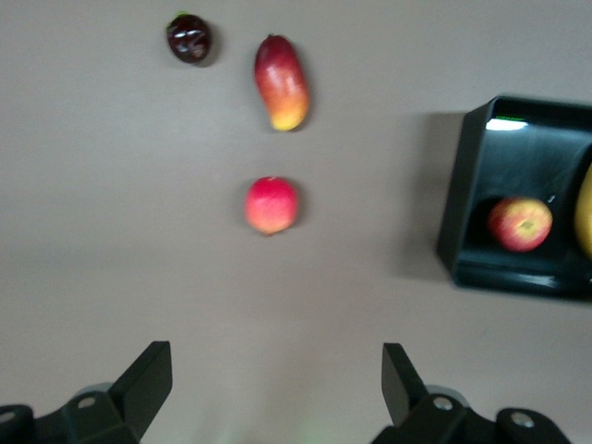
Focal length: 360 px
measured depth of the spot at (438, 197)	54.1 centimetres.
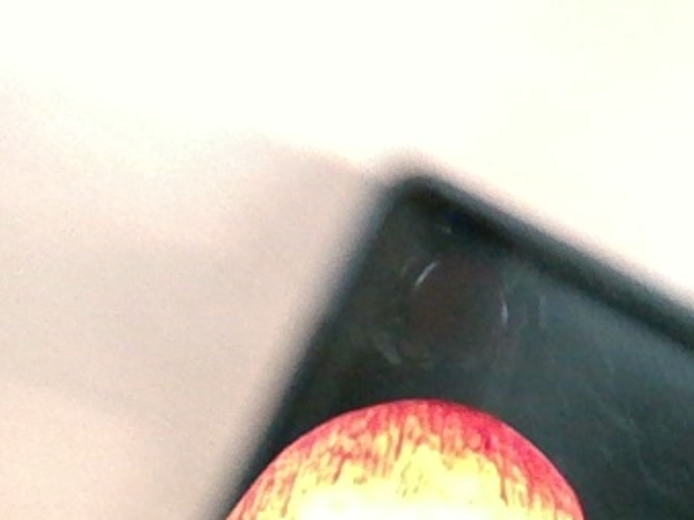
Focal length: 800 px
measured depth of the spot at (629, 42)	29.9 centimetres.
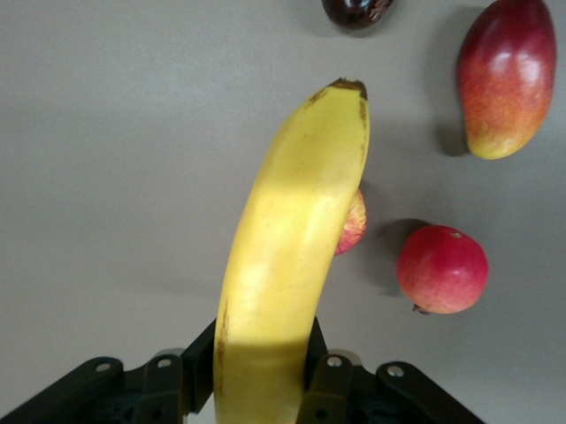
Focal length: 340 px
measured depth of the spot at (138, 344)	43.3 centimetres.
